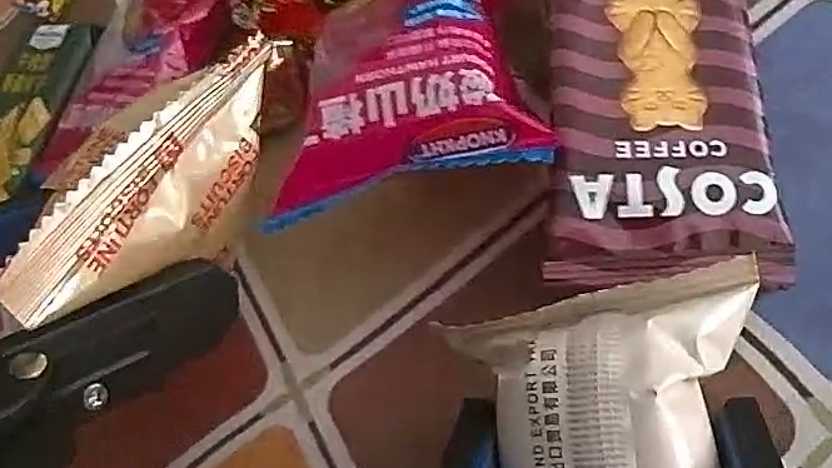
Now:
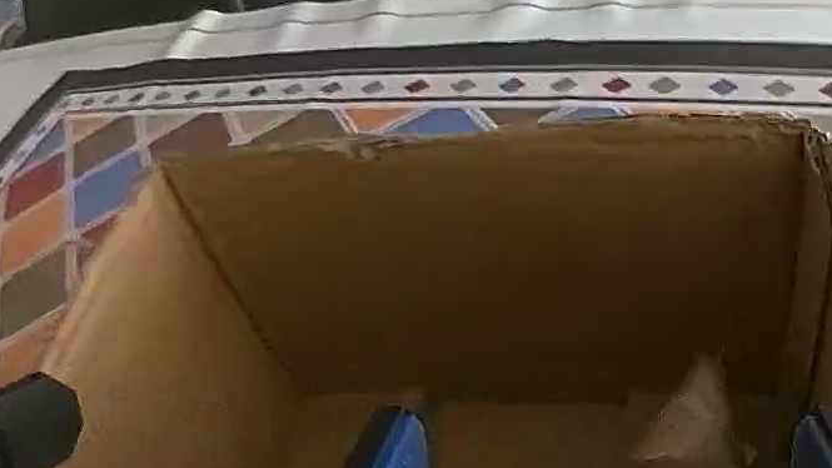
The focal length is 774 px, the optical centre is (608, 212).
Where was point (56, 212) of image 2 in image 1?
out of view
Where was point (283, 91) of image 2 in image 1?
out of view
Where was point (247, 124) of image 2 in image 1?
out of view
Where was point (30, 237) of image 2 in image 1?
out of view
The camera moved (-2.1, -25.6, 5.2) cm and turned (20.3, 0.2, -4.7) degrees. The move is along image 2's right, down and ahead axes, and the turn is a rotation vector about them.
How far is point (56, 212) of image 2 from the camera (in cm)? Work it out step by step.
Same point in image 1: out of view, so can't triangulate
Estimated depth ≈ 48.8 cm
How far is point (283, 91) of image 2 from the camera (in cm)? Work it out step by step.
Same point in image 1: out of view, so can't triangulate
Estimated depth ≈ 56.1 cm
